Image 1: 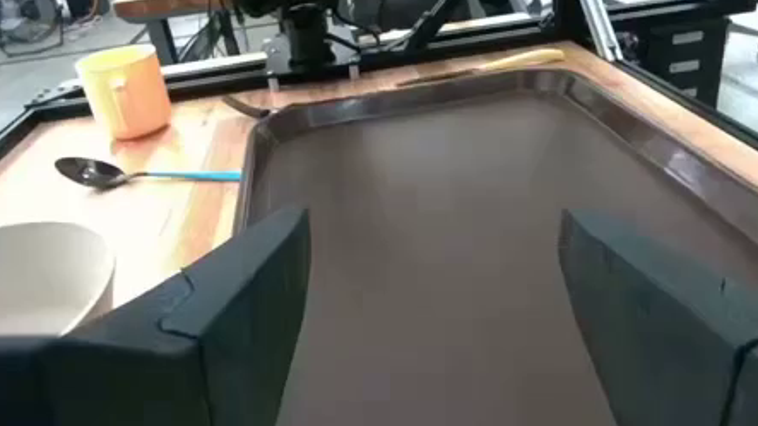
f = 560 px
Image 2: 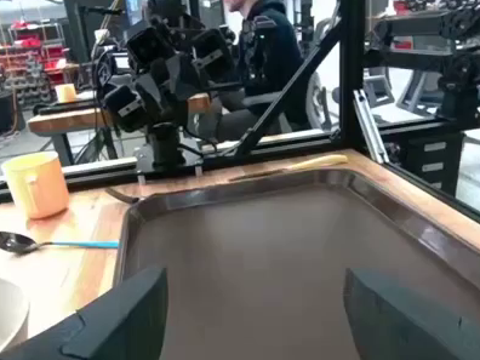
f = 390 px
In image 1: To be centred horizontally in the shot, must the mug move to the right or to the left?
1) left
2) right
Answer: 2)
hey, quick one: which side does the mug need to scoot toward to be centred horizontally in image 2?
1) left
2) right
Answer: 2)
